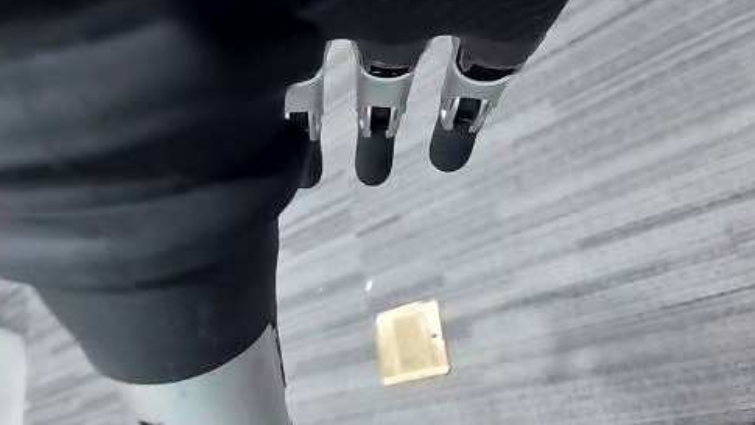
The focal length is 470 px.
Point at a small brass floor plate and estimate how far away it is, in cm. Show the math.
Position in the image: (411, 343)
Opposite edges: (402, 305), (416, 380)
Size in pixels = √((416 - 402)² + (380 - 305)²) = 76 px
Physical size ≈ 11.6 cm
Depth = focal length × physical size / size in pixels = 470 × 11.6 / 76 = 71.7 cm
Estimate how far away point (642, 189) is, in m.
0.573
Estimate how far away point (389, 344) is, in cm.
74.8
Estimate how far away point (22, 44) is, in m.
0.040
